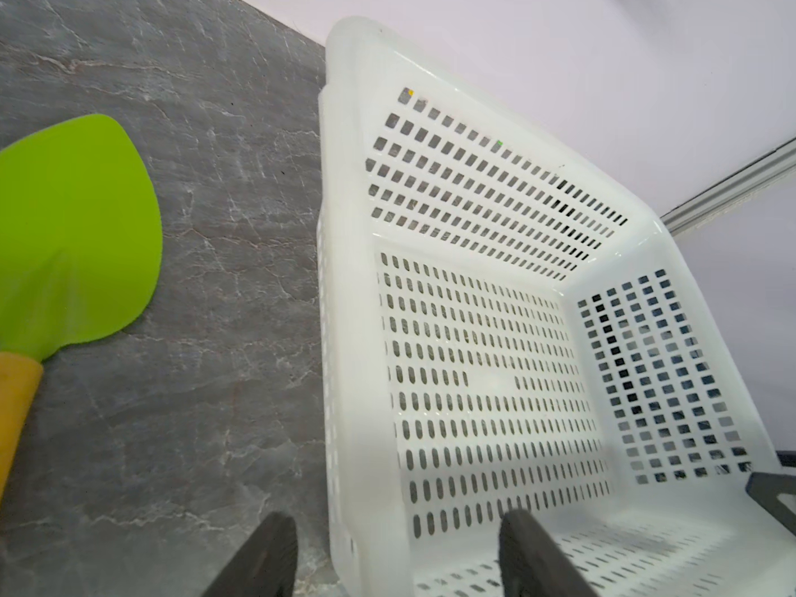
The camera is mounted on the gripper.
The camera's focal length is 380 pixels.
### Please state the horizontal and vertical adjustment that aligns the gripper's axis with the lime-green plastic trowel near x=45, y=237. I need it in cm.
left: 14.5 centimeters, up: 4.4 centimeters

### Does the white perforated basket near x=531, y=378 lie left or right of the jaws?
right

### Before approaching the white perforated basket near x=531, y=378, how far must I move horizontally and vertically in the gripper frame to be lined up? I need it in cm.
right: 11.5 centimeters, down: 9.4 centimeters

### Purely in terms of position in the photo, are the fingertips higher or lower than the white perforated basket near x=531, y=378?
lower

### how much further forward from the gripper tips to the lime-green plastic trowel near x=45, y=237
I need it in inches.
3.7 inches

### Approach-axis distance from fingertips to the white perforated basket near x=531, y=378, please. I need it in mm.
191 millimeters

